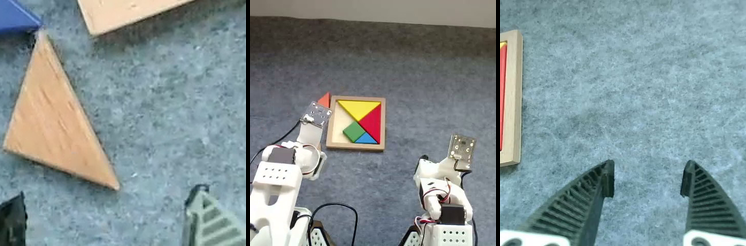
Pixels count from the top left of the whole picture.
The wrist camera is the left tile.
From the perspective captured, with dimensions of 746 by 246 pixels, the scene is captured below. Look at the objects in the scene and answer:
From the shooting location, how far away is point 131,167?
5.98 inches

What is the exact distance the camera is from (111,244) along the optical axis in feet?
0.51

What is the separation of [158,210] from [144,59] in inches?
1.73

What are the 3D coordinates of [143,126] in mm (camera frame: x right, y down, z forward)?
(6, 1, 151)

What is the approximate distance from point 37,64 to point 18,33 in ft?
0.04

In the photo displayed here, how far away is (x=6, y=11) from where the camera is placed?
0.14 metres

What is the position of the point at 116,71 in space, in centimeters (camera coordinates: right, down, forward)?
(-0.2, -1.5, 14.9)

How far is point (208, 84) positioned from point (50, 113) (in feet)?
0.15

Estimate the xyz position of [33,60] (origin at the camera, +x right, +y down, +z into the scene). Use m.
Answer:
(-0.024, -0.017, 0.141)

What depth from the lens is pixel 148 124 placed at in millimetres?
151

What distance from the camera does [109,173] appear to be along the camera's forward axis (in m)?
0.15

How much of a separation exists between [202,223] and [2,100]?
69 mm

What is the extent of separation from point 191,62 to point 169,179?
0.03 meters

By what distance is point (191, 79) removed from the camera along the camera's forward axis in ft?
0.49

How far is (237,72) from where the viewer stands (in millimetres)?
149

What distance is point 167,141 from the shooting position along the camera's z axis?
0.495 feet

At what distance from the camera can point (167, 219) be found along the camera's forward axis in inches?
6.04

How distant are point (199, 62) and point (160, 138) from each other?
0.02 metres
